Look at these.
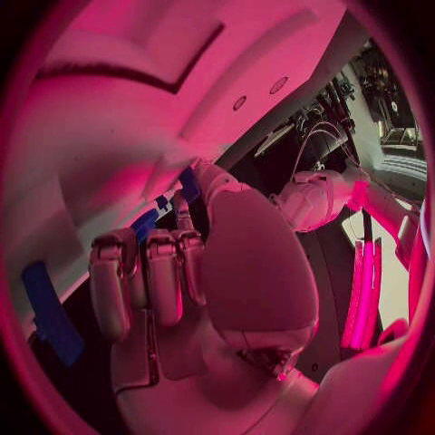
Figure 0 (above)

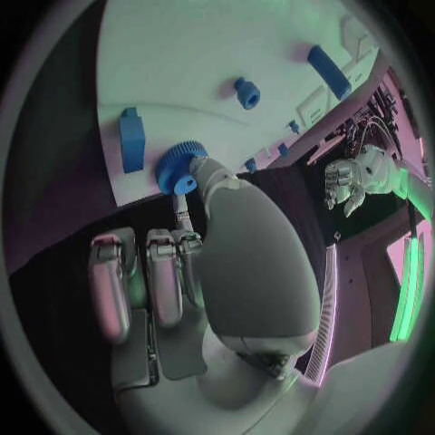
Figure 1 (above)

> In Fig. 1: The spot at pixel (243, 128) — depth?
In camera coordinates, the spot at pixel (243, 128) has a depth of 12.6 cm.
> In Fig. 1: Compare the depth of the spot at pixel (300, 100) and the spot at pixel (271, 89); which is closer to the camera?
Of the two, the spot at pixel (300, 100) and the spot at pixel (271, 89), the one nearest the camera is the spot at pixel (271, 89).
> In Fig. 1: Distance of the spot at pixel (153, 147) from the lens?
The estimated depth of the spot at pixel (153, 147) from the camera is 8.5 cm.
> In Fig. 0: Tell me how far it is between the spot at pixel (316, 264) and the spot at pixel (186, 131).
The segment joining the spot at pixel (316, 264) and the spot at pixel (186, 131) has a length of 257.6 cm.
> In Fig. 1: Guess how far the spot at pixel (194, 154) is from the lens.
From the look of it, the spot at pixel (194, 154) is 11.5 cm from the camera.
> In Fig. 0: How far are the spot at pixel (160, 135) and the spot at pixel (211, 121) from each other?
The distance of the spot at pixel (160, 135) from the spot at pixel (211, 121) is about 3.6 cm.
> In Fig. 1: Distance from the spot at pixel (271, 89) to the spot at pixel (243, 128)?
The distance of the spot at pixel (243, 128) from the spot at pixel (271, 89) is about 5.2 cm.
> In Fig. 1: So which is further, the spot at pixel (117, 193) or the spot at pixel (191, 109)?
Of the two, the spot at pixel (117, 193) and the spot at pixel (191, 109), the farther is the spot at pixel (117, 193).
